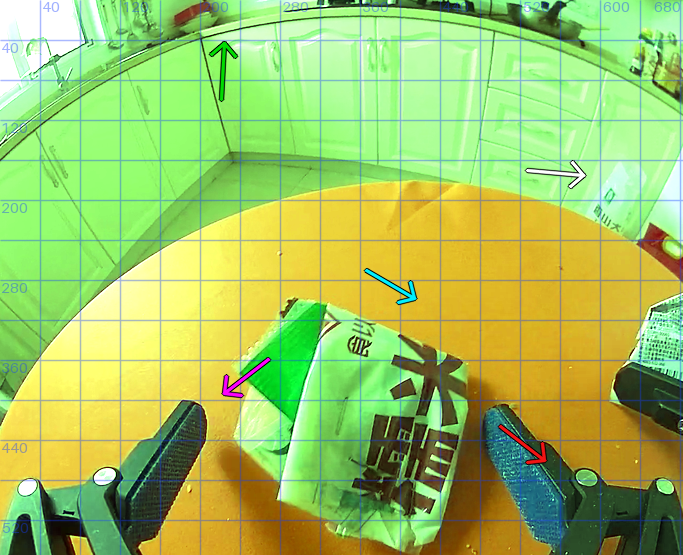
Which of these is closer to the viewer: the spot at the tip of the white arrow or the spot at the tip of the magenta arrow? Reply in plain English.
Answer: Going with the spot at the tip of the magenta arrow.
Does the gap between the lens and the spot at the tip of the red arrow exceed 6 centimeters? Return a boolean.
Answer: True
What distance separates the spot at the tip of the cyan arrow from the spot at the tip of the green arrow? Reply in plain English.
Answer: Close to 160.6 centimeters.
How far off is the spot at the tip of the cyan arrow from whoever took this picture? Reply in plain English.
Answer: About 19.4 centimeters.
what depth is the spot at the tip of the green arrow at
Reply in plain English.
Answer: 120.3 centimeters.
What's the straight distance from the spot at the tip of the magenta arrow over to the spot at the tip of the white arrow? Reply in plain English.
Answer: About 139.6 centimeters.
